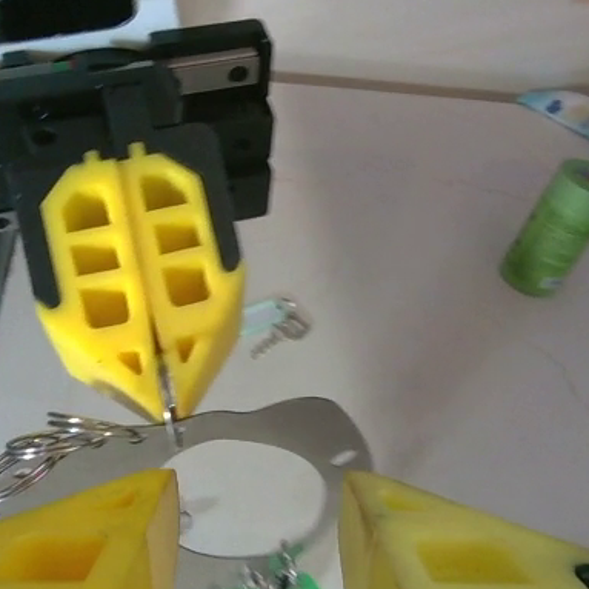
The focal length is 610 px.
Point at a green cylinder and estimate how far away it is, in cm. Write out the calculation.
Position in the image: (583, 191)
Edge pixels: (533, 210), (586, 245)
Apparent size = √((586 − 533)² + (245 − 210)²) = 64 px
Actual size ≈ 4.6 cm
Distance from the camera = focal length × actual size / apparent size = 610 × 4.6 / 64 = 43.8 cm
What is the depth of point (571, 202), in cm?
44.2
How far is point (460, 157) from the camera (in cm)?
64.8
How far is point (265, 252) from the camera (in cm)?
49.5
